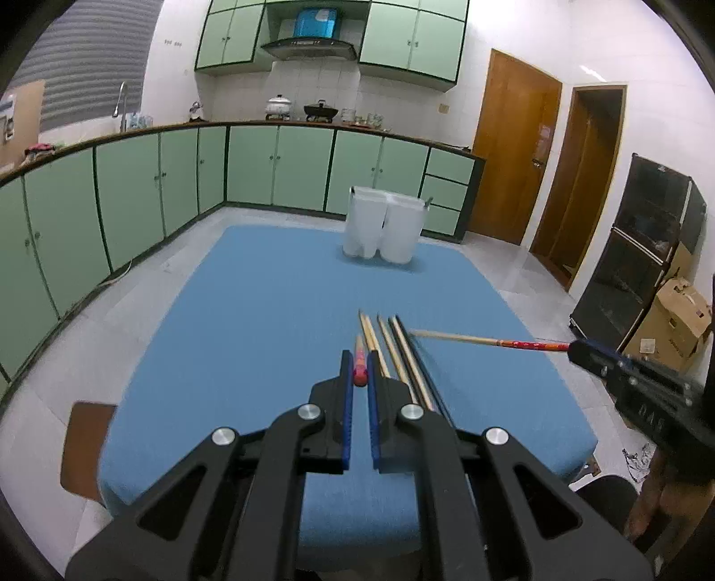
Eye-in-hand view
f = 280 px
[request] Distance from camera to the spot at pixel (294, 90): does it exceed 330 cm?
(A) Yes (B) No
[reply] B
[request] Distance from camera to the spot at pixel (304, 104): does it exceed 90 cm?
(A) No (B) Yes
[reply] B
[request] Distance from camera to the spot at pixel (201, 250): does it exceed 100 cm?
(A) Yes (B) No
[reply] A
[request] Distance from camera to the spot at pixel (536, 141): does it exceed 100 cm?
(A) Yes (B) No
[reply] A
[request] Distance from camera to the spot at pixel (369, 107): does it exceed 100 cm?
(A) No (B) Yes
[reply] B
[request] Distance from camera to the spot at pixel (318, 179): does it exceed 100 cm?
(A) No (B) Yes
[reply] B
